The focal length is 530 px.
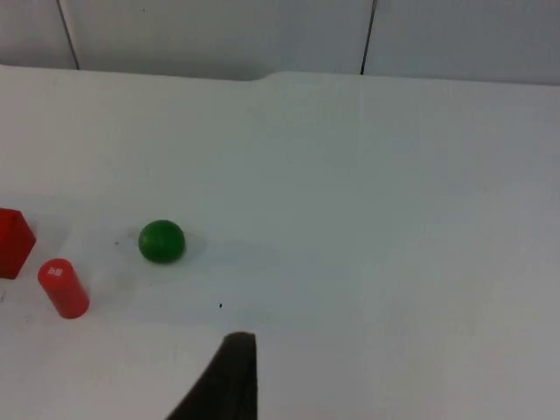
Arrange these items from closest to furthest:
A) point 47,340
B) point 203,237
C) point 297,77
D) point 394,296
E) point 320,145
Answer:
point 47,340, point 394,296, point 203,237, point 320,145, point 297,77

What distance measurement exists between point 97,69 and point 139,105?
4.84 inches

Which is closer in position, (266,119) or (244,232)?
(244,232)

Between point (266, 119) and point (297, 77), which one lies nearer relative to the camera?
point (266, 119)

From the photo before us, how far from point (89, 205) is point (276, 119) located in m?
0.248

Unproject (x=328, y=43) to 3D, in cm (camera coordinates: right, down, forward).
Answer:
(6.4, -23.7, 69.7)

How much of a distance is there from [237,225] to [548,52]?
46.9cm

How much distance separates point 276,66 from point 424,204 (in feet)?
0.956

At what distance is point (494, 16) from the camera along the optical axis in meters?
0.658

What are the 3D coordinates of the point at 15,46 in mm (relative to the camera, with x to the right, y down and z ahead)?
(-358, -242, 729)

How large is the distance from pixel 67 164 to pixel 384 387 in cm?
41.9

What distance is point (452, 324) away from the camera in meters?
0.499

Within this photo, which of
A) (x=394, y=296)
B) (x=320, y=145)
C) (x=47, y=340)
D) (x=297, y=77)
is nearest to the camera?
(x=47, y=340)

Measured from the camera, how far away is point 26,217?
1.847 ft

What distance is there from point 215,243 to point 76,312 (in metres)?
0.146

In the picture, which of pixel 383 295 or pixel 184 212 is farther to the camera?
pixel 184 212

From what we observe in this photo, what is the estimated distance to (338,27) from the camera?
67.7 cm

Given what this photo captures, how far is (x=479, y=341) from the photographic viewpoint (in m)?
0.488

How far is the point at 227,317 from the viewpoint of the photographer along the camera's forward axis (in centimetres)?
49.6

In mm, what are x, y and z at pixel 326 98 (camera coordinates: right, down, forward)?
(63, -166, 701)

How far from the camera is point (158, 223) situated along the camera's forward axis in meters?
0.517

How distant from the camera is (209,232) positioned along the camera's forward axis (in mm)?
558

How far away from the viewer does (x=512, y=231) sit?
1.870ft
